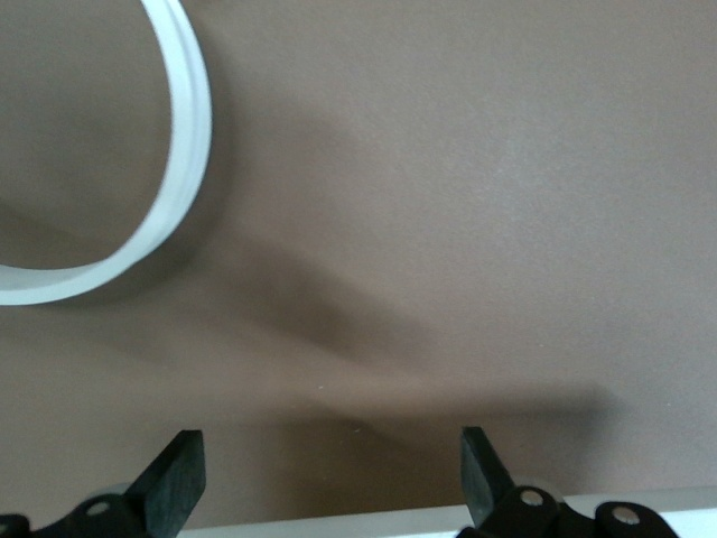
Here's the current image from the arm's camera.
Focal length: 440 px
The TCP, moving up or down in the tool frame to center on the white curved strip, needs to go 5.6 centimetres up.
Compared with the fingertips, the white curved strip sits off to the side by 12.7 centimetres to the left.
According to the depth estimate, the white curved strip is 17.5 centimetres from the camera.
